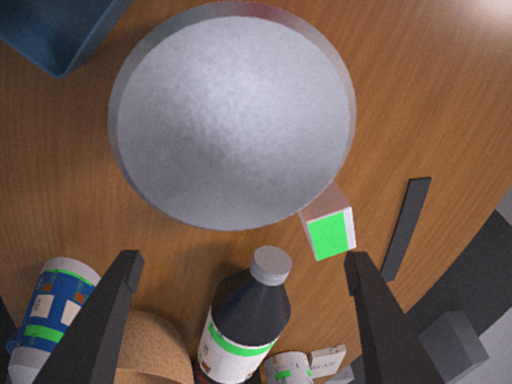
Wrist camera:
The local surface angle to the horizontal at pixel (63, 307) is 90°.
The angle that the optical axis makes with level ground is 54°.
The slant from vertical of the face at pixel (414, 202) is 90°.
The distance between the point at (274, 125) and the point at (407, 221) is 24.0 centimeters.
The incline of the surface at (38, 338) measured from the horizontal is 90°.
